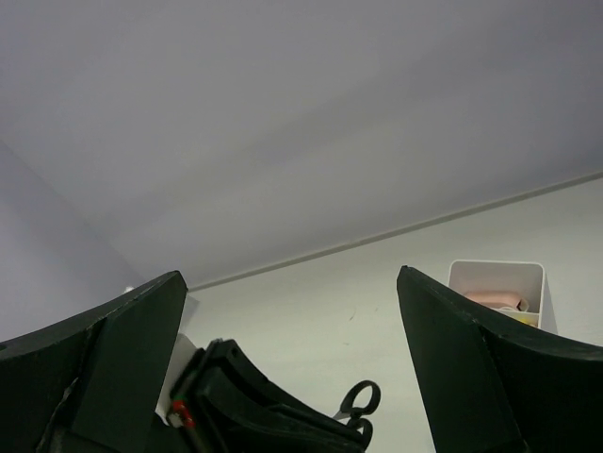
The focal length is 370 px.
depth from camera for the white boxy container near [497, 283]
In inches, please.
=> 16.3 in.
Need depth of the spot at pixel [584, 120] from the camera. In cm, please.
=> 59.6 cm.
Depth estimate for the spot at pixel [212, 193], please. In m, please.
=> 0.831 m.
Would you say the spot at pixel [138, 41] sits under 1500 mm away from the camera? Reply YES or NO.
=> YES.
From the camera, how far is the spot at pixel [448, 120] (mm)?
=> 641 mm.
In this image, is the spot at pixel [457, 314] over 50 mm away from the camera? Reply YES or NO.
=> YES.
